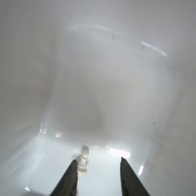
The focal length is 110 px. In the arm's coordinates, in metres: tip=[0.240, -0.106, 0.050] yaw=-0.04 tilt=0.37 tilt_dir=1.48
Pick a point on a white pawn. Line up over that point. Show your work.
White pawn: at (83, 161)
Spot straight below the gripper: (97, 144)
Gap right in the picture ≈ -0.017 m
Gap up in the picture ≈ -0.021 m
Picture right, in the arm's axes = (cos(yaw), sin(yaw)) = (cos(-0.04), sin(-0.04)) = (0.999, -0.040)
Picture up, in the arm's axes = (-sin(yaw), cos(yaw)) = (0.040, 0.999)
Move = gap right × picture right + gap up × picture up = -0.017 × (0.999, -0.040) + (-0.021) × (0.040, 0.999) = (-0.018, -0.020) m
New position = tip + move = (0.240, -0.106) + (-0.018, -0.020) = (0.222, -0.126) m
Length of the move = √((-0.018)² + (-0.020)²) = 0.027 m
Lined up to begin with (within 0.02 m)? 0.027 ≥ 0.02, so no
